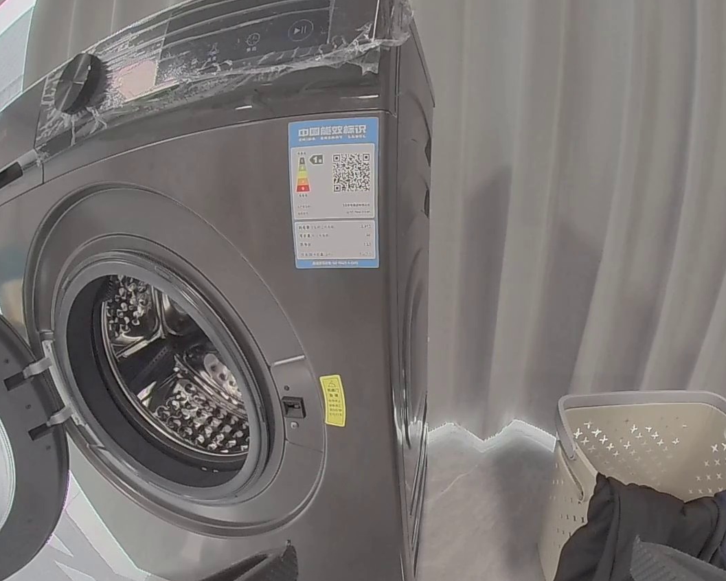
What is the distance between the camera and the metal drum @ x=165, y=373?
The depth is 0.690 metres.
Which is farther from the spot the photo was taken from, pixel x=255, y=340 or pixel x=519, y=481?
Pixel x=519, y=481 is deeper.
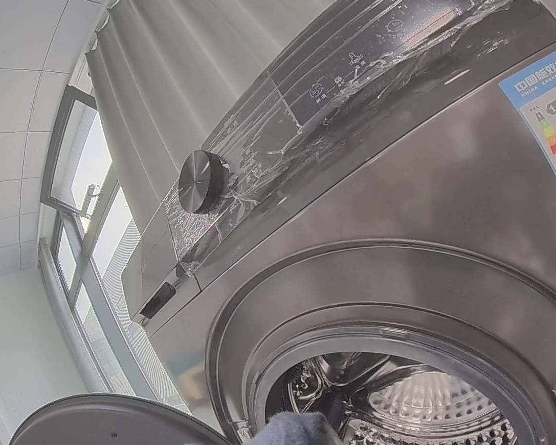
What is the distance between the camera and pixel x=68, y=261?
The depth is 2.695 metres.
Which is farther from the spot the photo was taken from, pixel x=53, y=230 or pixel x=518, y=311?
Pixel x=53, y=230 is deeper.
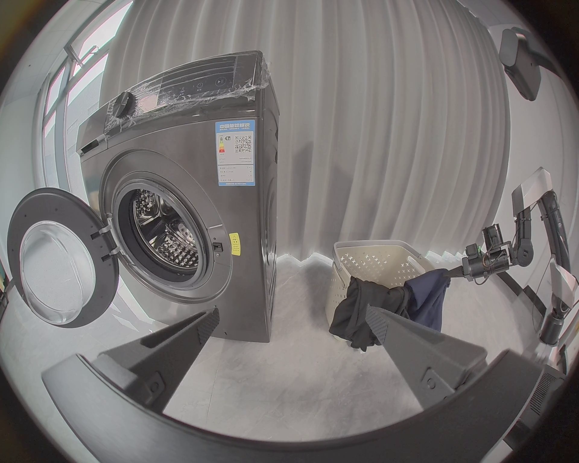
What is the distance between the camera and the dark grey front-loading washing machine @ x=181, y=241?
The depth is 0.607 metres.
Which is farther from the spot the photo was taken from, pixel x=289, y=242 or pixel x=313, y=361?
Pixel x=289, y=242 is deeper.
